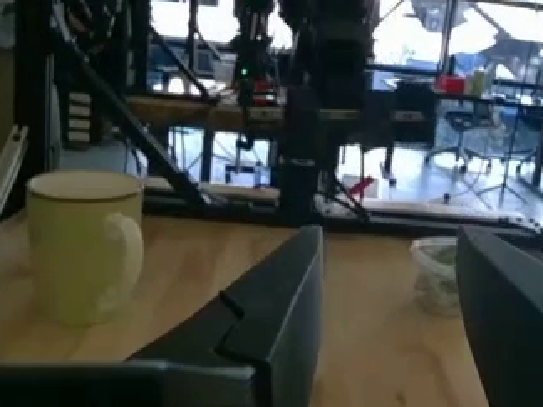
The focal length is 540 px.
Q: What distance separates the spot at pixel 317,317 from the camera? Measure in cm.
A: About 9.6 centimetres.
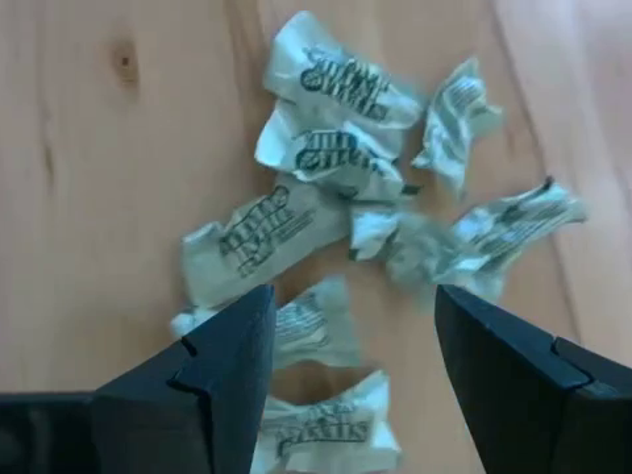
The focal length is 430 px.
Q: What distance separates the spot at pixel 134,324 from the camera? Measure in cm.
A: About 13.7 centimetres.
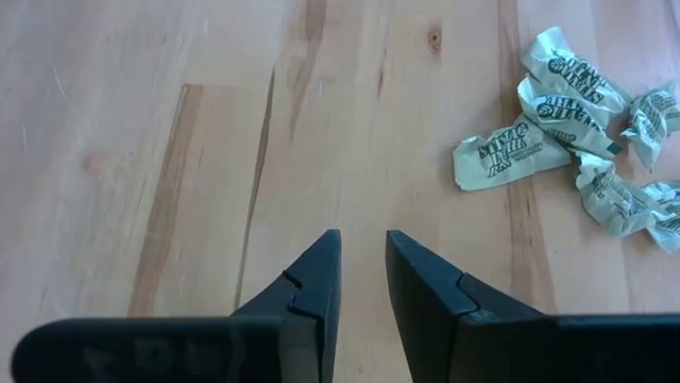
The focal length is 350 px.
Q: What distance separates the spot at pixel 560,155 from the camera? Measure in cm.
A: About 16.6 centimetres.
